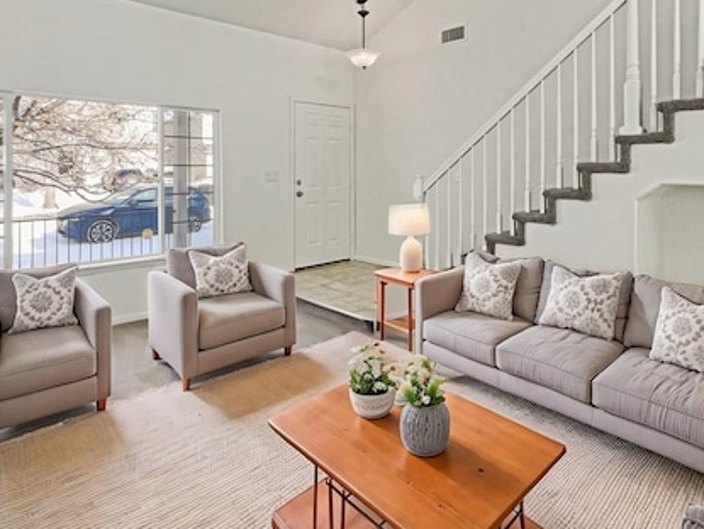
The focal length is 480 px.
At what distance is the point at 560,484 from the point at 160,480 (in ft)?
6.06

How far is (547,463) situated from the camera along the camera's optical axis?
173cm

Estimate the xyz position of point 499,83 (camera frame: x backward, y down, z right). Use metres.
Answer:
(-4.71, -1.86, 1.51)

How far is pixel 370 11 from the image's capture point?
533 cm

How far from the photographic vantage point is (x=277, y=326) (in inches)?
141

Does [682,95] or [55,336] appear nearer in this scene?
[55,336]

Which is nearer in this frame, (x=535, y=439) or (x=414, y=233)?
(x=535, y=439)

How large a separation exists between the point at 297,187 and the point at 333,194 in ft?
1.95

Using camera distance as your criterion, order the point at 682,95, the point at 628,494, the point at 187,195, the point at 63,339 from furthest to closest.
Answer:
the point at 187,195, the point at 682,95, the point at 63,339, the point at 628,494

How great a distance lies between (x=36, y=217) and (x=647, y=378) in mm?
4644

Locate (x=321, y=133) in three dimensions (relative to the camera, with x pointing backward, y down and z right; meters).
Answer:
(-5.98, -1.70, -0.39)

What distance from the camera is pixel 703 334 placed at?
2382 millimetres

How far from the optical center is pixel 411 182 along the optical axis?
227 inches

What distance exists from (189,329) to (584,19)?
4181 mm

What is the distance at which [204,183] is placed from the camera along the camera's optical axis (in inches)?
200

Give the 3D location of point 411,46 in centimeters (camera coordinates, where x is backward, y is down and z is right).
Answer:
(-546, -261, 71)

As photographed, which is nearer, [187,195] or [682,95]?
[682,95]

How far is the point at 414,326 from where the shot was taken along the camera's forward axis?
144 inches

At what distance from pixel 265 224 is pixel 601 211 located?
141 inches

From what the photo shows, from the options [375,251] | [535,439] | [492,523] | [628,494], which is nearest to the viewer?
[492,523]

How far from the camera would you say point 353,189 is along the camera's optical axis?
6.44 metres

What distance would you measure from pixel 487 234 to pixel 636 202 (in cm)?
116

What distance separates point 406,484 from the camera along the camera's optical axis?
5.34ft
